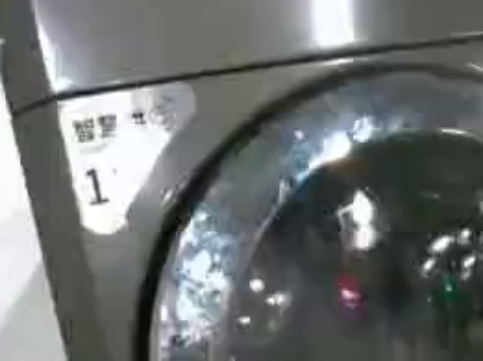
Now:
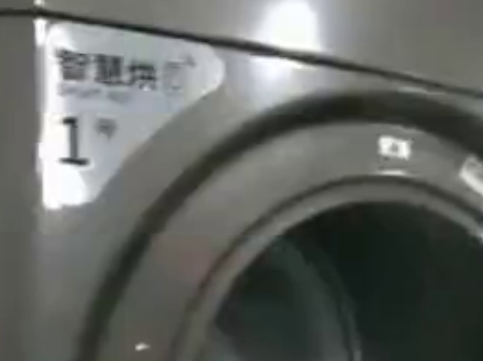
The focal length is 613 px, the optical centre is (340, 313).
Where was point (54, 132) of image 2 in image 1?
[82, 184]
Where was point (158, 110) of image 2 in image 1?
[153, 143]
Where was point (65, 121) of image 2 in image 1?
[88, 174]
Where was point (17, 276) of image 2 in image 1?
[82, 297]
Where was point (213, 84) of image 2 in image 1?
[193, 110]
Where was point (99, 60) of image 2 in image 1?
[100, 120]
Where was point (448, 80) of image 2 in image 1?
[410, 37]
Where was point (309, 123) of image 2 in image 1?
[278, 114]
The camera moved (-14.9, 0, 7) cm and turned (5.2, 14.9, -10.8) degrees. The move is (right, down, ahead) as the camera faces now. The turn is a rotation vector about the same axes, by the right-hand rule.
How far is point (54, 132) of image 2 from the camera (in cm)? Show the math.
Match in image 1: (82, 184)
Lens distortion: small
With the camera's turn undone = (82, 184) rotated by (-5.2, -14.9, 10.8) degrees = (-95, 157)
Disparity in x = -95 − 54 = -149 px
Pixels from centre = -95 − 340 = -435 px
Depth = (focal length × move right − pixels from centre × move ahead) / disparity = (613 × (-14.9) − (-435) × 7) / (-149) = (-9133.7 − (-3045)) / (-149) = -6088.7 / (-149) = 40.9 cm
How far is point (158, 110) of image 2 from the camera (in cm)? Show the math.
Match in image 1: (153, 143)
Lens distortion: small
With the camera's turn undone = (153, 143) rotated by (-5.2, -14.9, 10.8) degrees = (3, 135)
Disparity in x = 3 − 158 = -155 px
Pixels from centre = 3 − 340 = -337 px
Depth = (focal length × move right − pixels from centre × move ahead) / disparity = (613 × (-14.9) − (-337) × 7) / (-155) = (-9133.7 − (-2359)) / (-155) = -6774.7 / (-155) = 43.7 cm
